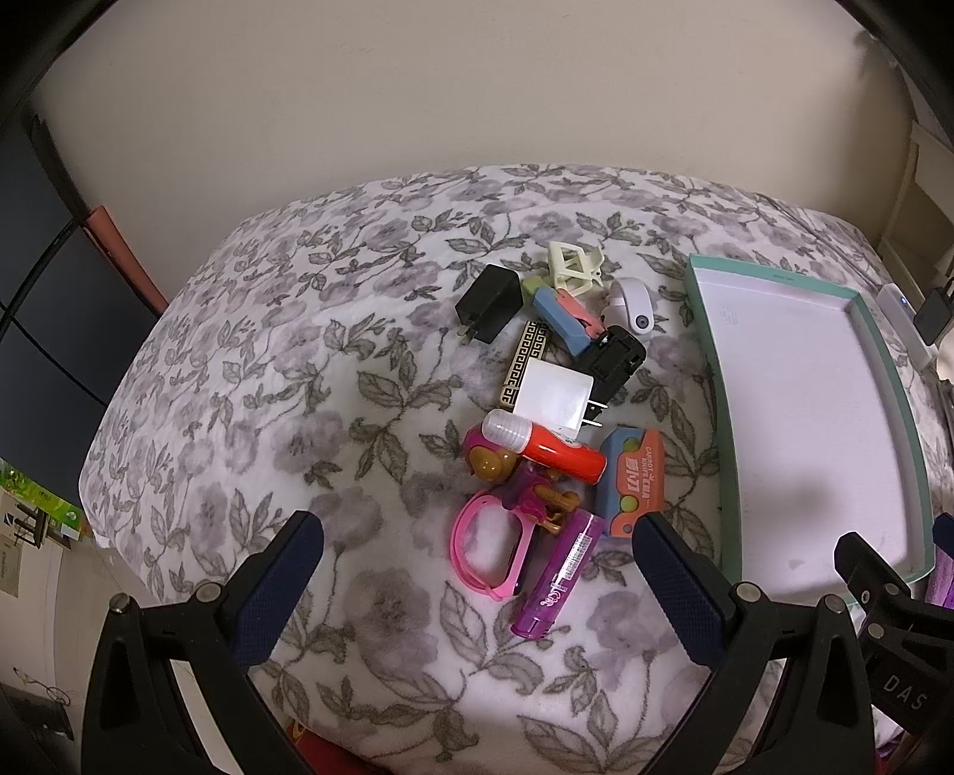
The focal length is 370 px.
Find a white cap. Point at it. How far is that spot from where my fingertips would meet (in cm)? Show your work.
Where the fingertips would meet: pixel (475, 505), depth ≈ 13.1 cm
White cap: pixel (505, 428), depth ≈ 19.3 cm
Ahead = object depth − fingertip depth = 19.3 − 13.1 = 6.2 cm
Right of the fingertips ≈ 1.6 cm
Down from the fingertips ≈ -2.5 cm
Straight-line distance = √(ahead² + right² + down²) = √(6.2² + 1.6² + (-2.5)²) = 6.9 cm
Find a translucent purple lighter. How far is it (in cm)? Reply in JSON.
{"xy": [581, 531], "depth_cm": 18.1}
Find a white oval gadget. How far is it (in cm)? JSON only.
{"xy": [618, 313], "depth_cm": 26.9}
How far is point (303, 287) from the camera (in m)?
0.402
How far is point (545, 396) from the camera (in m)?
0.210
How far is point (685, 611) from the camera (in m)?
0.070
